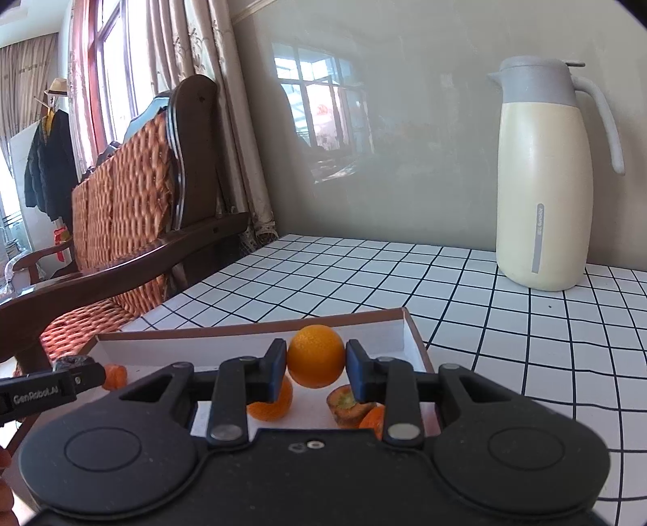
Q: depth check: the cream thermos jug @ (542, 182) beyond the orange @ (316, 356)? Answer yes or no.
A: yes
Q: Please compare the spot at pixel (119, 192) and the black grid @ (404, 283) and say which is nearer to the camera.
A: the black grid @ (404, 283)
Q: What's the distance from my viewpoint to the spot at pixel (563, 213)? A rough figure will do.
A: 24 cm
